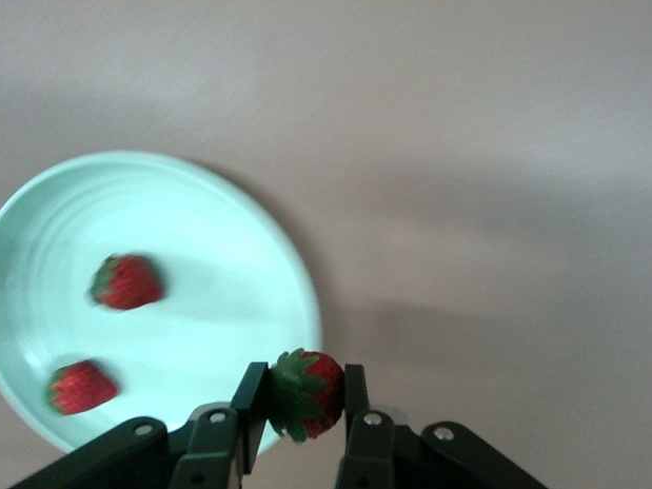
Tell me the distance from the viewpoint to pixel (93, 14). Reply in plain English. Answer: The distance between the lens and pixel (93, 14) is 216mm.
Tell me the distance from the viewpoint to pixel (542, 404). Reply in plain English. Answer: The distance between the lens and pixel (542, 404) is 246mm.
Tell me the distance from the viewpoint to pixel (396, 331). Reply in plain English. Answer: The distance between the lens and pixel (396, 331) is 242mm.
